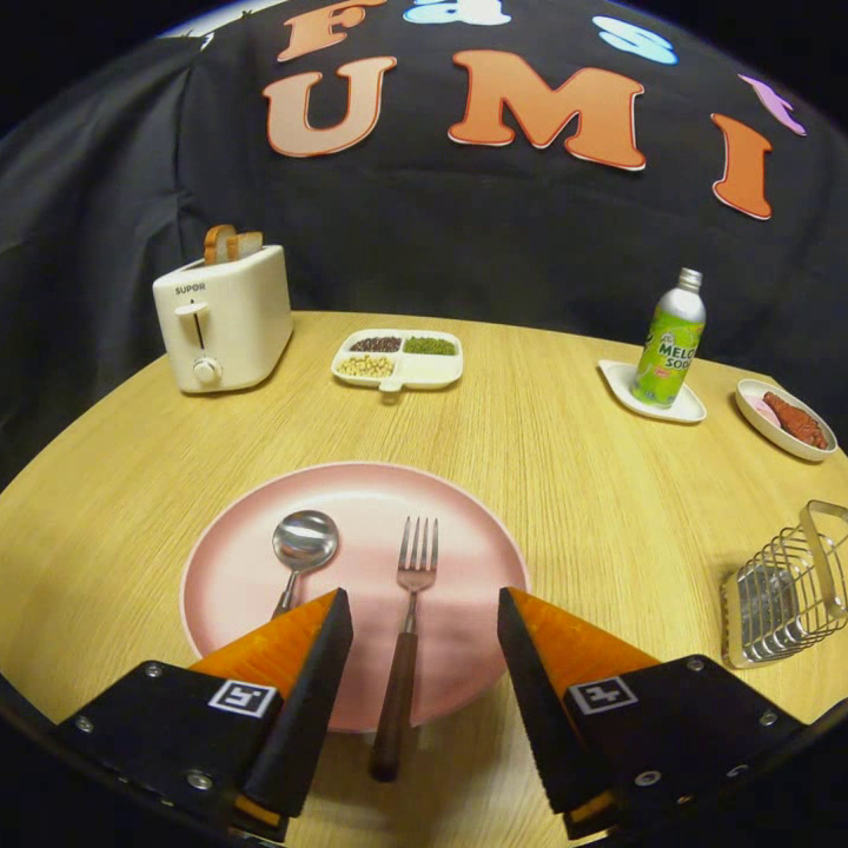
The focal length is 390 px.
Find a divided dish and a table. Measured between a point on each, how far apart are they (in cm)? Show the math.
Divided dish: pixel (399, 358), depth ≈ 47.6 cm
Table: pixel (557, 448), depth ≈ 36.1 cm
Difference across the image ≈ 20.5 cm
Depth difference = 47.6 - 36.1 = 11.5 cm
Straight-line distance = √(difference across the image² + depth difference²) = √(20.5² + 11.5²) = 23.5 cm
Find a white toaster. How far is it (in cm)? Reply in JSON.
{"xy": [224, 318], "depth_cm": 35.6}
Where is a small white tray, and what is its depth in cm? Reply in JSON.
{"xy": [689, 410], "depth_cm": 41.9}
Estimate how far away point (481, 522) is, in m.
0.250
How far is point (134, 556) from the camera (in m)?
0.216
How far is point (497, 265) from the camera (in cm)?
67.3
